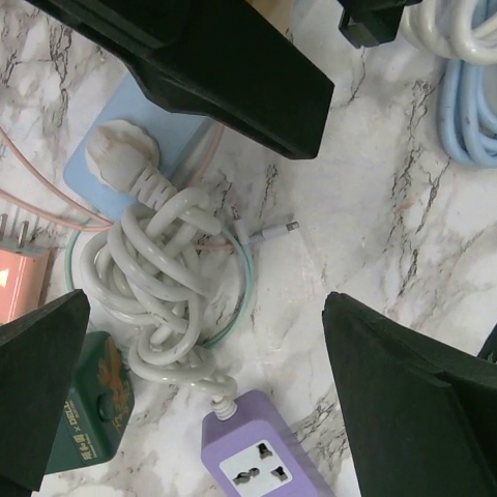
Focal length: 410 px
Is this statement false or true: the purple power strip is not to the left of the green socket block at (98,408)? True.
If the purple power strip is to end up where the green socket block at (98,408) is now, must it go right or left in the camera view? Left.
